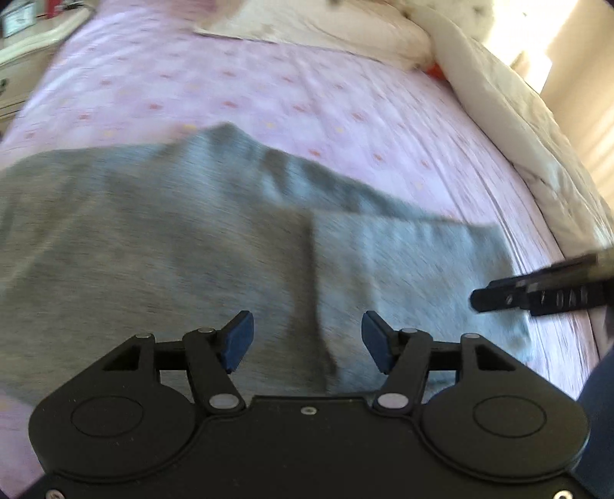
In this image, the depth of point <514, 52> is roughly 94.0 cm.
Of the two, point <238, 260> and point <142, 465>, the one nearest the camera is point <142, 465>.
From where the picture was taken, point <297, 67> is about 38.6 cm away.
